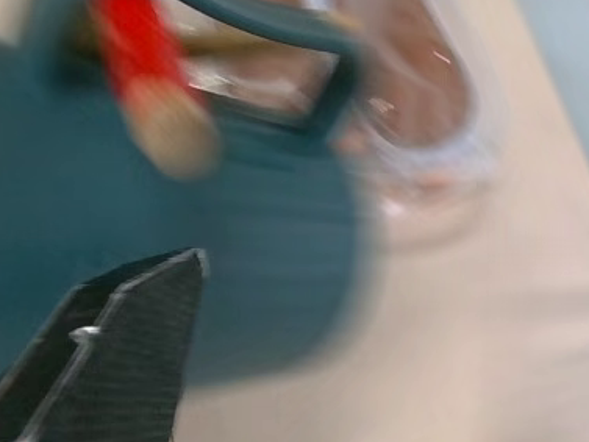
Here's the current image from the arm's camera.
Q: Is it the case that the surface at [153, 331] is closer to the camera than the surface at [41, 42]?
A: yep
Q: Could you check which is nearer to the camera, the surface at [544, 402] or the surface at [571, 216]?
A: Looks like the surface at [544, 402].
Q: Depth reading at the surface at [446, 105]?
A: 33.2 centimeters from the camera.
